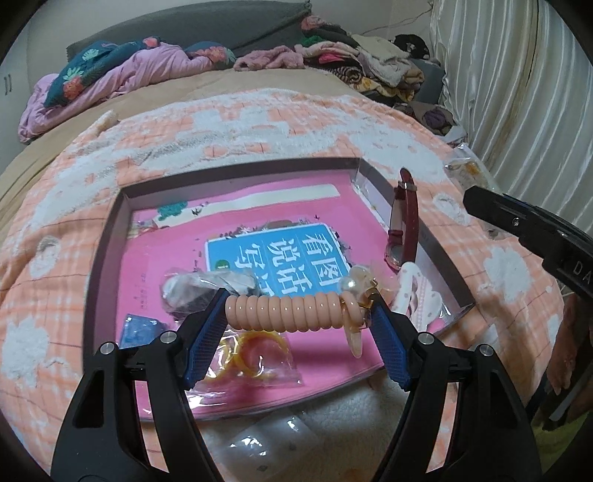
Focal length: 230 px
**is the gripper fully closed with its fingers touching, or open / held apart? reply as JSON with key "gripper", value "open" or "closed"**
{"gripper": "open"}

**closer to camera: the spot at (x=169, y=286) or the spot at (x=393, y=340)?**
spot at (x=393, y=340)

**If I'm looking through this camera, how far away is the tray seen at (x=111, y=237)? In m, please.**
0.167

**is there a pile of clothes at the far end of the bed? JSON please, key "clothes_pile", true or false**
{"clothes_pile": true}

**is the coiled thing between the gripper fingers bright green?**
No, it's beige/peach.

